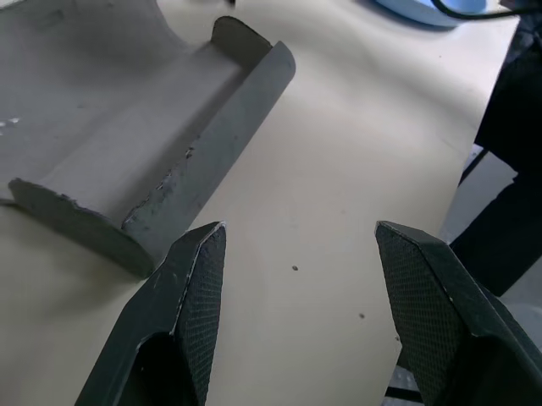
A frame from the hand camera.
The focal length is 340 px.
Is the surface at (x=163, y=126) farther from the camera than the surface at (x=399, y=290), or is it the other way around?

The surface at (x=163, y=126).

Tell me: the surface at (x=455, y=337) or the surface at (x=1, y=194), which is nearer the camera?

The surface at (x=455, y=337).

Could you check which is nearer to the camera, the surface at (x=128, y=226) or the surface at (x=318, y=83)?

The surface at (x=128, y=226).

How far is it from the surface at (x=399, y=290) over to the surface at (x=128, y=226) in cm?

8.7 cm.

